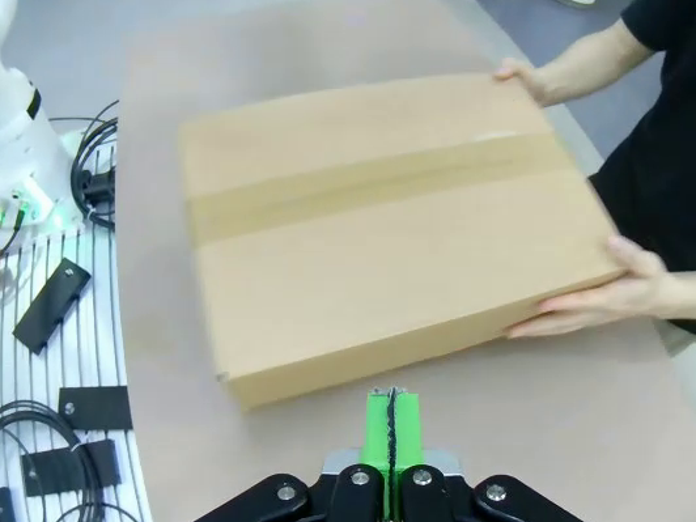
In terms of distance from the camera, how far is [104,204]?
70.6 centimetres

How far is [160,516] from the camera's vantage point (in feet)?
1.231

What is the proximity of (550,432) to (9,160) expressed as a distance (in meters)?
0.821

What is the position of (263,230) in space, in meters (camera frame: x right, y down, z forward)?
(-0.065, -0.023, 0.363)

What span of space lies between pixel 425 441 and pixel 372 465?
0.343 meters

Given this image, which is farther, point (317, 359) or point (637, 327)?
point (637, 327)

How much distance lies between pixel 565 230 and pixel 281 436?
316mm

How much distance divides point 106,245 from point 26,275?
15.4 cm

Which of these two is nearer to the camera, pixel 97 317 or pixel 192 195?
pixel 192 195

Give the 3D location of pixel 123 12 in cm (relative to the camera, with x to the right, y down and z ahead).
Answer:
(-132.2, -147.3, 231.0)

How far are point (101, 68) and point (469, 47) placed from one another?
2031 mm

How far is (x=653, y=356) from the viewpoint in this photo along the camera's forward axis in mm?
476

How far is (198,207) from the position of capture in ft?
1.216

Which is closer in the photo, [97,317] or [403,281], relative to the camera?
[403,281]

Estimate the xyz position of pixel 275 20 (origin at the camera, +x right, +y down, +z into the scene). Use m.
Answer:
(-0.130, -0.425, 0.759)

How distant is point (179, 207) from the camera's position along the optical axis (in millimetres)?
549

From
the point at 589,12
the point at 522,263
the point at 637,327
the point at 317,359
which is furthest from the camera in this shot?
the point at 589,12

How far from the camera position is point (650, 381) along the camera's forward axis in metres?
0.459

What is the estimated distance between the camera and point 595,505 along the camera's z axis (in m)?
0.390

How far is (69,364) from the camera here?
0.589 meters

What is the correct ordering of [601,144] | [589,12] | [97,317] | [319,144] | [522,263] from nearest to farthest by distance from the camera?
[522,263] < [319,144] < [97,317] < [601,144] < [589,12]

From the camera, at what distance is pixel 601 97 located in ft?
6.906
